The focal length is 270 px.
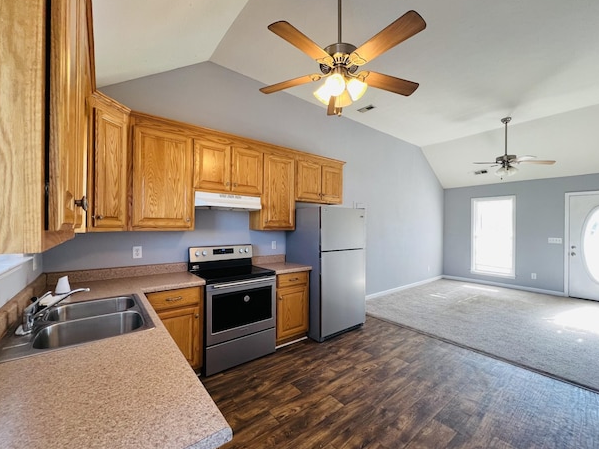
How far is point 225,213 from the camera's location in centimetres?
312

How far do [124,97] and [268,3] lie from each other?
154 cm

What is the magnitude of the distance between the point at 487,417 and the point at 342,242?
6.67 feet

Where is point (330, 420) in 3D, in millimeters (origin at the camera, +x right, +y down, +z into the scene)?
(231, 1430, 1948)

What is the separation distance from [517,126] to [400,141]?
6.37 feet

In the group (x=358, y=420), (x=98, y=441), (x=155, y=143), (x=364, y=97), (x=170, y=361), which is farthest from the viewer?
(x=364, y=97)

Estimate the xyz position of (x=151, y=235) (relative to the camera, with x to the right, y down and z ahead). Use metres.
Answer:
(-1.44, 0.11, 2.66)

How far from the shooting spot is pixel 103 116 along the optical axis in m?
1.96

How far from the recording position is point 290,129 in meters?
3.72

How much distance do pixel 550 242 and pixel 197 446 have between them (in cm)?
715

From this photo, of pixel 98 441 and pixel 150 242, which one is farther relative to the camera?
pixel 150 242

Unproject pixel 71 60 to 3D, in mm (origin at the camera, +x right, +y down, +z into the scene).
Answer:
(-636, -459, 770)

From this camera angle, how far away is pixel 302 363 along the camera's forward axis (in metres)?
2.72

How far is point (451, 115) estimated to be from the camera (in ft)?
13.7

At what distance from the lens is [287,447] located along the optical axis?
5.66 feet

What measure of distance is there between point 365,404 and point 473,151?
5.39m

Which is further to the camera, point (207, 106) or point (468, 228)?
point (468, 228)

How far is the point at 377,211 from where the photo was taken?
16.4 feet

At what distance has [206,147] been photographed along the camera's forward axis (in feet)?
8.58

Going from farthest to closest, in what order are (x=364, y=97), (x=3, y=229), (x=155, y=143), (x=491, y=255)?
1. (x=491, y=255)
2. (x=364, y=97)
3. (x=155, y=143)
4. (x=3, y=229)

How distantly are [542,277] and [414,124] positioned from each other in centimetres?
426

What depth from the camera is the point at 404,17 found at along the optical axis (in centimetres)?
142

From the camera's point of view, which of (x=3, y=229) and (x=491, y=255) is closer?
(x=3, y=229)
